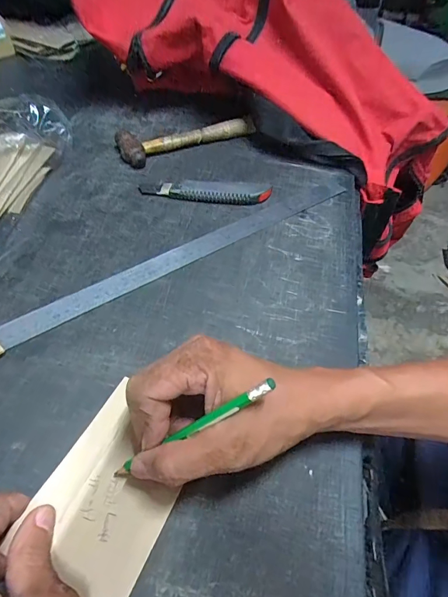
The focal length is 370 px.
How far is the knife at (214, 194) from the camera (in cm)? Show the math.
Edge pixels: (138, 189), (270, 196)
Physical span parallel to the image plane ≈ 16.8 cm
Span in pixels = √((270 − 138)² + (196 − 189)²) = 132 px
Depth = focal length × physical span / span in pixels = 370 × 16.8 / 132 = 47.1 cm
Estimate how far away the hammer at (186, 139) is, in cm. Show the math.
Edge pixels: (116, 146), (254, 131)
Physical span parallel to the image plane ≈ 20.9 cm
Span in pixels = √((254 − 116)² + (146 − 131)²) = 139 px
Depth = focal length × physical span / span in pixels = 370 × 20.9 / 139 = 55.6 cm
